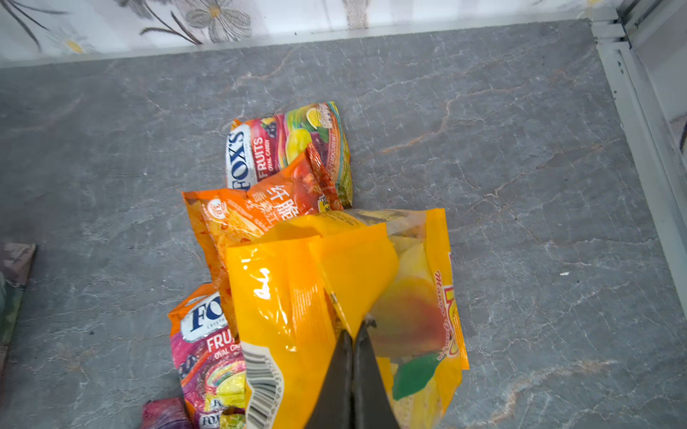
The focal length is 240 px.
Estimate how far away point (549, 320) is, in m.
0.230
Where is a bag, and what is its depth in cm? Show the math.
Position in the image: (266, 143)
Opposite edges: (225, 159), (349, 153)
Apparent size = √((349 - 225)² + (159 - 153)²) = 124 px
Real size ≈ 14.5 cm
Distance = focal length · real size / apparent size = 240 · 14.5 / 124 = 28.1 cm
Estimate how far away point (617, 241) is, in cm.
24.3
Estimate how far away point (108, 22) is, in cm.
38.9
